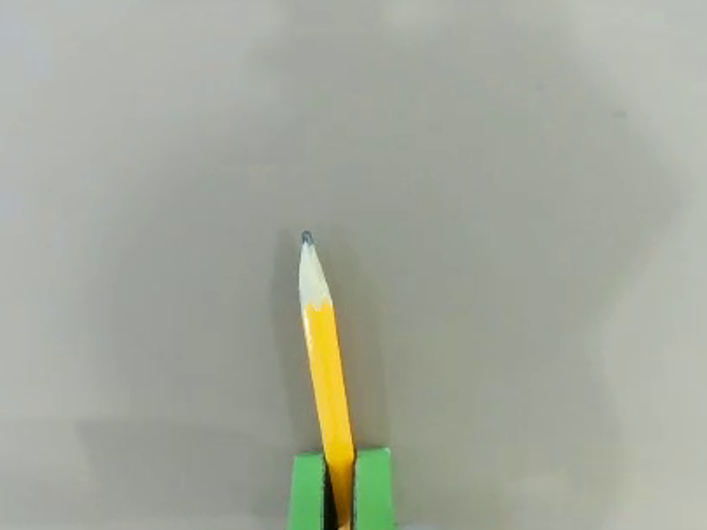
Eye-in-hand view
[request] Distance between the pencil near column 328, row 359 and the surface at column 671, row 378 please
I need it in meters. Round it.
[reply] 0.09
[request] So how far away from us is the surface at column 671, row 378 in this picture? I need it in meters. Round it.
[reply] 0.15
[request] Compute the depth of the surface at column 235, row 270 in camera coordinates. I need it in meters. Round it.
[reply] 0.14
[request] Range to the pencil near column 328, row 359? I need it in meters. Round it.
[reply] 0.14
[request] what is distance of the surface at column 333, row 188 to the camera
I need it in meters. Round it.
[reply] 0.13
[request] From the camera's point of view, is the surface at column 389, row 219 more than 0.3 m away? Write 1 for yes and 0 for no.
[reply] 0
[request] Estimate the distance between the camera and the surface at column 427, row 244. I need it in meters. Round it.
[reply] 0.14
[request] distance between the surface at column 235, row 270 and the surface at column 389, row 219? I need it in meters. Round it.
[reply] 0.04
